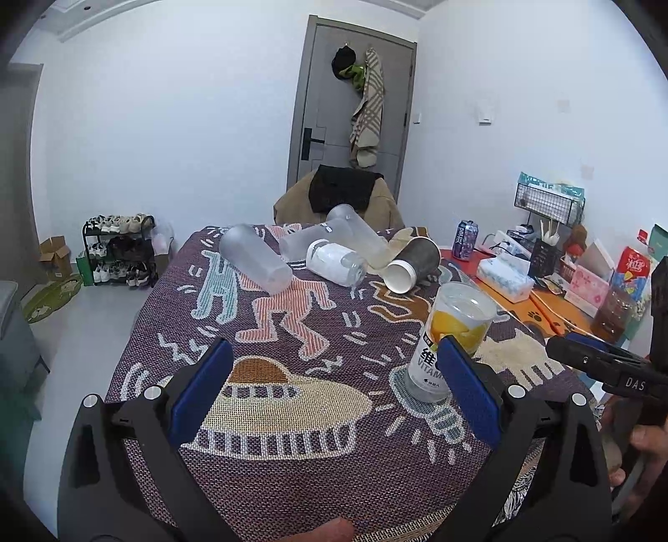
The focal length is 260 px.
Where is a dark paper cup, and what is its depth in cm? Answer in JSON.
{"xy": [413, 263], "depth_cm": 47.1}
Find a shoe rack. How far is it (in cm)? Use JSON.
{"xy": [119, 250], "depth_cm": 143.9}
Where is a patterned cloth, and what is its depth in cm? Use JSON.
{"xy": [292, 467], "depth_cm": 17.6}
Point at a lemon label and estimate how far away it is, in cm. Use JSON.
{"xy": [456, 324], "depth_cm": 20.5}
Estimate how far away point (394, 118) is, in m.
1.748
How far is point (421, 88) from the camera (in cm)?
154.9
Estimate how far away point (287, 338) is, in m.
0.336
